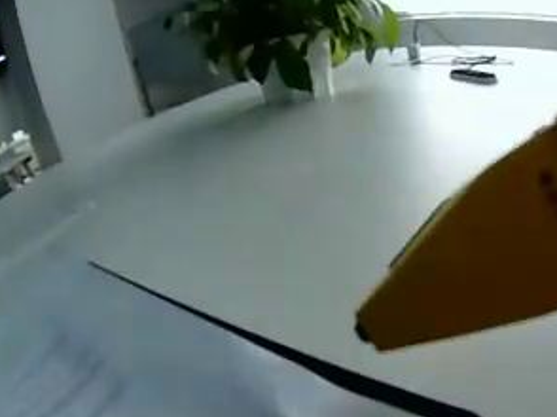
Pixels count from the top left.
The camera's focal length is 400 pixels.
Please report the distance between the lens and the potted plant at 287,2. 0.558 meters
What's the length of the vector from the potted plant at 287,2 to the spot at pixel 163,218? 0.402 meters
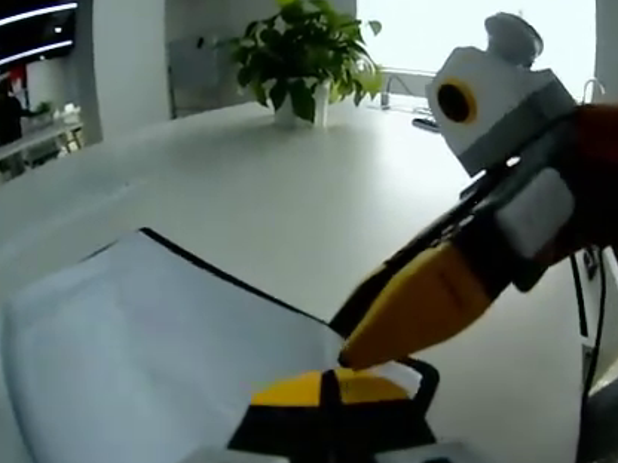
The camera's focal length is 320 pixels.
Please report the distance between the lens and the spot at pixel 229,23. 2.566 meters
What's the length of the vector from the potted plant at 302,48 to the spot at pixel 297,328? 0.635 meters
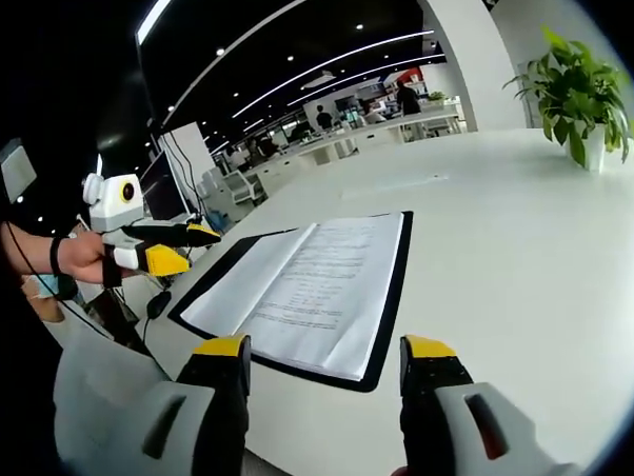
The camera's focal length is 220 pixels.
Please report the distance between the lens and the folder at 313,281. 0.305 meters
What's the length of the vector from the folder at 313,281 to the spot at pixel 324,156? 3.177 meters
